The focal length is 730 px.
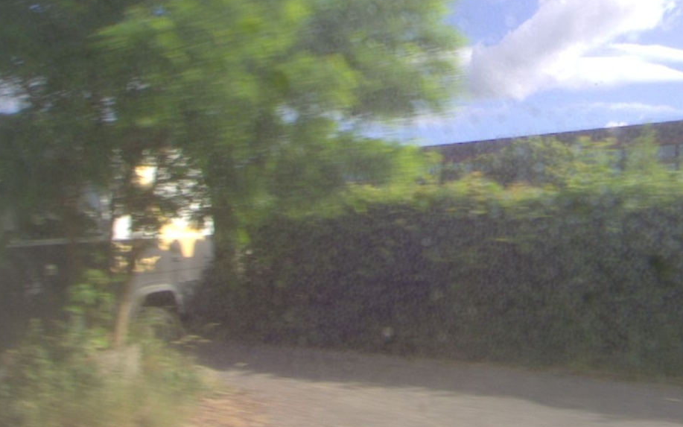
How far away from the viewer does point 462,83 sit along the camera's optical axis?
239 inches

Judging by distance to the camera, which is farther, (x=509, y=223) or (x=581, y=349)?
(x=509, y=223)

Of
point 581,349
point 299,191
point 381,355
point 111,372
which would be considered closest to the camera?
point 111,372

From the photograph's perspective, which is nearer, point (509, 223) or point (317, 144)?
point (317, 144)

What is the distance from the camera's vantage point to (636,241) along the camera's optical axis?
27.5 ft

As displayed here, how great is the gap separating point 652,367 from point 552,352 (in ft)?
3.85

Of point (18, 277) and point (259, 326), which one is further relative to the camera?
point (259, 326)

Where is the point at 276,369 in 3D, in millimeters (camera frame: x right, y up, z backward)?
(-715, -1658, -8024)

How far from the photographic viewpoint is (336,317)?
34.2 feet

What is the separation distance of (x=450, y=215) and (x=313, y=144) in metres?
3.51

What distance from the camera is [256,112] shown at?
5270 millimetres

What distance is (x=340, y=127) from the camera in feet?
24.8

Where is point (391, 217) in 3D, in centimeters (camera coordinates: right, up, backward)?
(71, -5, -1036)

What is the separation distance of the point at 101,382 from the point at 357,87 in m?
3.04

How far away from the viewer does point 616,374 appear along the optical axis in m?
7.57

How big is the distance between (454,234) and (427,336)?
135 centimetres

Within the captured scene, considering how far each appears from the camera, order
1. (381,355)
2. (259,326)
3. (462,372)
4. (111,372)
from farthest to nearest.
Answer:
(259,326) → (381,355) → (462,372) → (111,372)

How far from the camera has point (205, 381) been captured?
6635 mm

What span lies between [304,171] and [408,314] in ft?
12.4

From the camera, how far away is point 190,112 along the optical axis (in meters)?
5.03

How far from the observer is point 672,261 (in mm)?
8292

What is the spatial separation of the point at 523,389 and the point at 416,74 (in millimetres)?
3057

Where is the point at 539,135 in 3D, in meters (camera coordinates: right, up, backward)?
(8.26, 3.07, -30.44)
